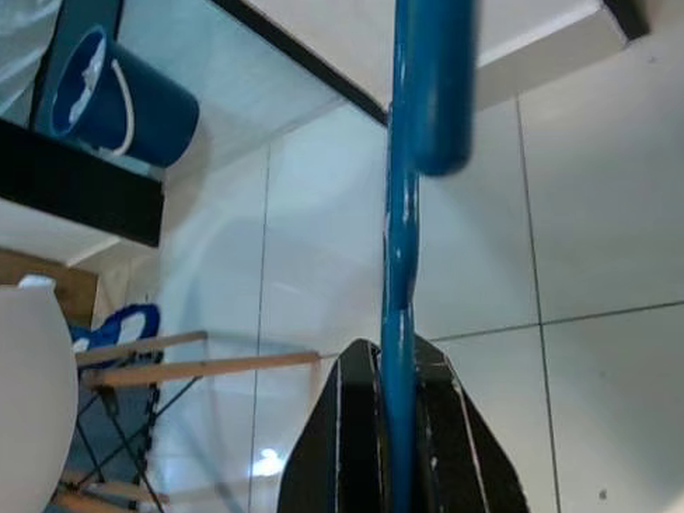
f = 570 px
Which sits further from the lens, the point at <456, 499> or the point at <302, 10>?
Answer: The point at <302, 10>
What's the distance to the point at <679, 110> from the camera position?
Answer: About 806 mm
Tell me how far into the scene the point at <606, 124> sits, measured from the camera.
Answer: About 853 mm
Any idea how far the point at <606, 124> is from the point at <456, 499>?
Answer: About 903 mm
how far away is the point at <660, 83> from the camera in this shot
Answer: About 825 mm
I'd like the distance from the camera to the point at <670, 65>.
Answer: About 823 mm
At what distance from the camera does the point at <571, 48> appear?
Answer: About 881 mm
